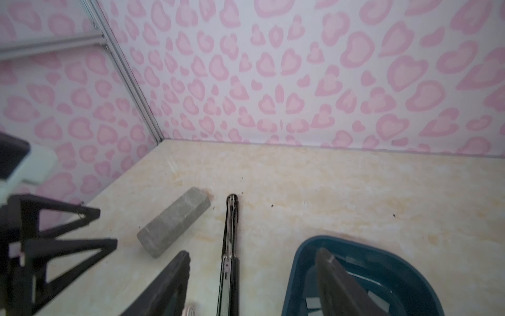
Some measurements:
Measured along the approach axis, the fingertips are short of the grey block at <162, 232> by 21 cm.
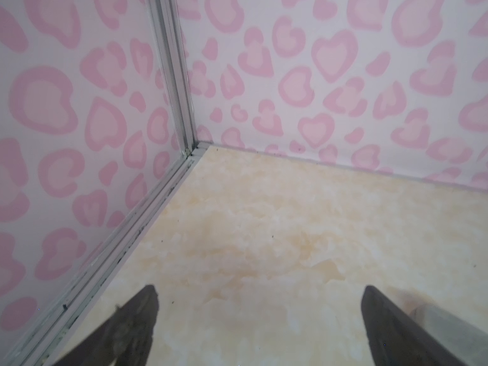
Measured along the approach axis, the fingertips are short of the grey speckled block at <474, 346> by 4 cm.
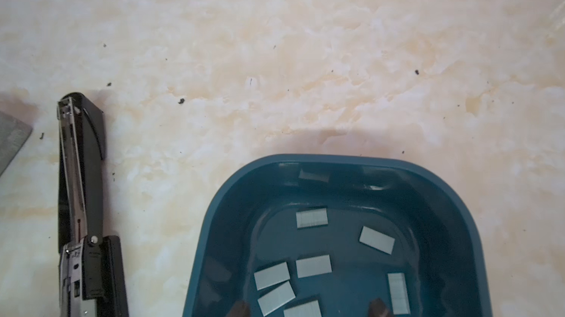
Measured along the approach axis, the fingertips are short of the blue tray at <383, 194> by 10 cm.
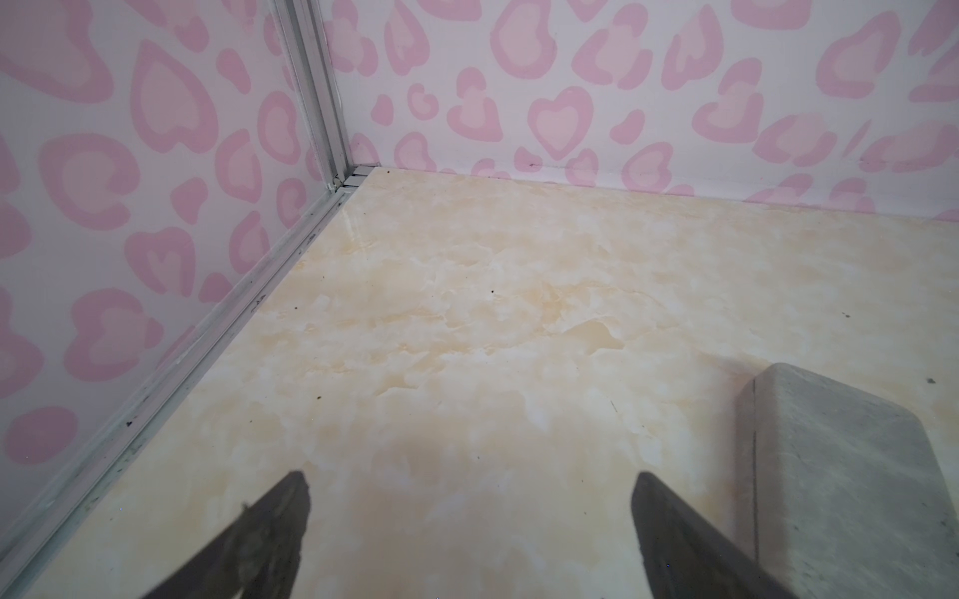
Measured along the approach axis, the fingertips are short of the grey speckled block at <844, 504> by 3 cm.
